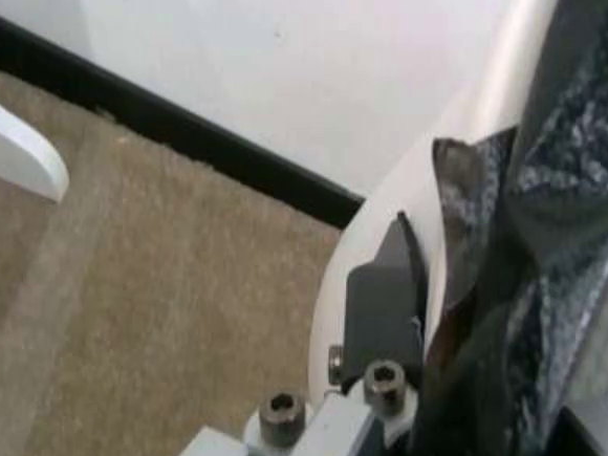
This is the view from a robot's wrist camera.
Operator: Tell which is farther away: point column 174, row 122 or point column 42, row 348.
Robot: point column 174, row 122
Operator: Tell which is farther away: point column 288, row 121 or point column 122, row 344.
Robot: point column 288, row 121
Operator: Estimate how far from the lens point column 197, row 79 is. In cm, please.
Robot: 61.4 centimeters
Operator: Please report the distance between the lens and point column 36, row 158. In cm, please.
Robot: 55.3 centimeters
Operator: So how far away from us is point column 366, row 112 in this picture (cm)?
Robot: 59.9 centimeters
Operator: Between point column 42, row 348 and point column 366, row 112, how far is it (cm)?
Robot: 37.5 centimeters
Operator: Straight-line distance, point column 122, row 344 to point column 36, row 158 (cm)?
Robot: 16.6 centimeters
